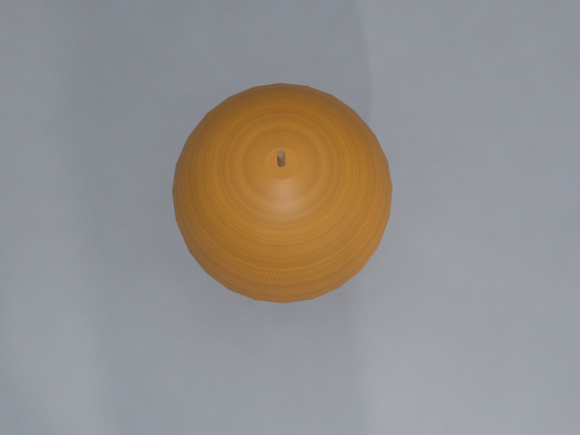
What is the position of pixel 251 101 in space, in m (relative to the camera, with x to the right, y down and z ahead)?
(-0.013, -0.039, 0.411)

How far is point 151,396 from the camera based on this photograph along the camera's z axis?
1.467ft

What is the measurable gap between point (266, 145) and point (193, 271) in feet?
0.27

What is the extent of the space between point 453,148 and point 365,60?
50 millimetres

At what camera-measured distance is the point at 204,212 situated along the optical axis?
0.40 m

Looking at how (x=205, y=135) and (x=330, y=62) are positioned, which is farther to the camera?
(x=330, y=62)

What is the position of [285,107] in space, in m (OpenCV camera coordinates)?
(-0.001, -0.037, 0.406)

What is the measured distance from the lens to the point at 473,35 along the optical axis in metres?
0.48

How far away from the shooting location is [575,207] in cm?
46.5

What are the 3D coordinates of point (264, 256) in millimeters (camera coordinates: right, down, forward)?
(-8, 13, 399)

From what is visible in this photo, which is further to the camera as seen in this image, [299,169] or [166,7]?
[166,7]

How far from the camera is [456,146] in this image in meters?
0.47

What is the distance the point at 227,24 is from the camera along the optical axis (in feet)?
1.59

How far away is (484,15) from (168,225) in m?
0.15

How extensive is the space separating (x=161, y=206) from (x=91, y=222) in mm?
28

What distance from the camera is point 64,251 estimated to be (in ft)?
1.51

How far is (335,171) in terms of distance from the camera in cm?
39.8

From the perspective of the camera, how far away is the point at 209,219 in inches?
15.82

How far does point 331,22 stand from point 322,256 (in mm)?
124

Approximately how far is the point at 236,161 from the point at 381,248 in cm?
8.8
